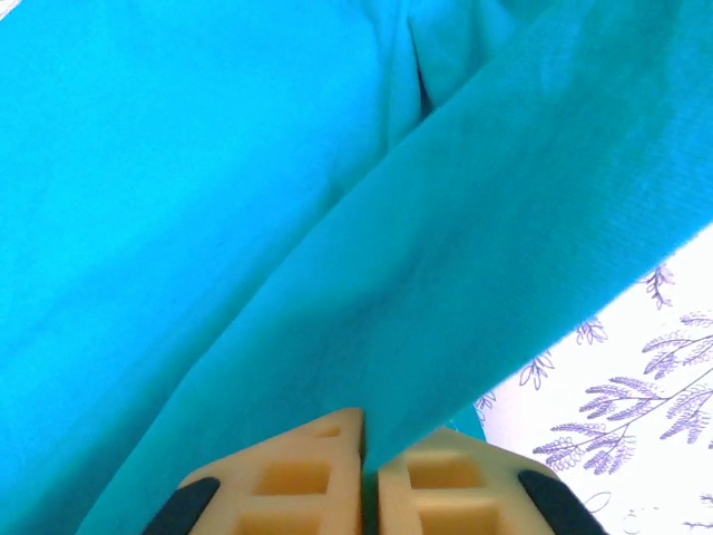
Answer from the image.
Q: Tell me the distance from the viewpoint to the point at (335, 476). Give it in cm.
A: Depth: 6.5 centimetres.
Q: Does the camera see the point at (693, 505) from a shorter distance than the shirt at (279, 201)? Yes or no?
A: yes
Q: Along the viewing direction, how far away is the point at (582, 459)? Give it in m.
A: Estimated at 0.149 metres.
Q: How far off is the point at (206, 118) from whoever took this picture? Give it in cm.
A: 23.4 centimetres.
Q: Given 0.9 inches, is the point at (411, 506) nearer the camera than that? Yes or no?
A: no
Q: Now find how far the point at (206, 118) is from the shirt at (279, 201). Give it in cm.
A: Straight line: 7.0 centimetres.
